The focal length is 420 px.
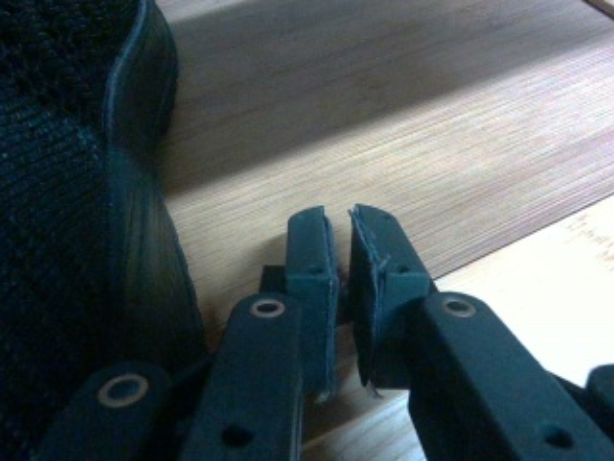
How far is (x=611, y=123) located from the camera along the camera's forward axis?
0.463ft

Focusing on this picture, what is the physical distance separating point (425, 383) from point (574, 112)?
124 mm

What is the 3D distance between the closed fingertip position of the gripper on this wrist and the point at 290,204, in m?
0.024

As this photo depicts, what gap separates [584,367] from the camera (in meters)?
0.097

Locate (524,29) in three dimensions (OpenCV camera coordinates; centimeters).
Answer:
(8.8, -8.2, 17.0)

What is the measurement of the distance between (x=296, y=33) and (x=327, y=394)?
0.149 metres

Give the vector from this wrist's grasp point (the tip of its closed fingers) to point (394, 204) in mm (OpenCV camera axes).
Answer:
(19, -15, 12)

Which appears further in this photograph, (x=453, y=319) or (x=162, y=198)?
(x=162, y=198)

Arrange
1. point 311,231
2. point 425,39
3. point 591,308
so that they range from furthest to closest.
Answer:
point 425,39, point 591,308, point 311,231

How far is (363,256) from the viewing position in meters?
0.082

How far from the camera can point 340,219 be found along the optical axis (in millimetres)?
123

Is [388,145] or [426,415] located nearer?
[426,415]

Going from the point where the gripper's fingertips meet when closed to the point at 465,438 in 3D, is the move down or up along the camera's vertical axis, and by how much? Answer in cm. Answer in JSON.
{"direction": "down", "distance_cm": 2.0}

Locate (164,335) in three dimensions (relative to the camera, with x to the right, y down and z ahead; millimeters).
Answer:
(-27, 20, 79)

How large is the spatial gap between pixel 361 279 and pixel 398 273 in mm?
13

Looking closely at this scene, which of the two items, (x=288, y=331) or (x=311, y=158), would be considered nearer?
(x=288, y=331)

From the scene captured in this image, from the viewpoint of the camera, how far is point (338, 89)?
0.155m

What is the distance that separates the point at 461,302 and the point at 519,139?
0.299 ft

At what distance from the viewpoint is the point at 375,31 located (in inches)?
6.82

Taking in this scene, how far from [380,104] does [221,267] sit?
0.269 ft

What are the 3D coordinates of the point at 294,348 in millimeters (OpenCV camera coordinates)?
(-2, 17, 60)

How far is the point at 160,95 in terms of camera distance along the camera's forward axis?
0.136 metres

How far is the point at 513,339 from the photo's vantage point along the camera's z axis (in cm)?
6.2

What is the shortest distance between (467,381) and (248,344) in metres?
0.030

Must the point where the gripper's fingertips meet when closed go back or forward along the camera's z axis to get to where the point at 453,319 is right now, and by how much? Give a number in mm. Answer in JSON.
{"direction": "back", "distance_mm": 47}

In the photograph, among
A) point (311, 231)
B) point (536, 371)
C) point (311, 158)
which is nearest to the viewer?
point (536, 371)

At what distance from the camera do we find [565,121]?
0.142m
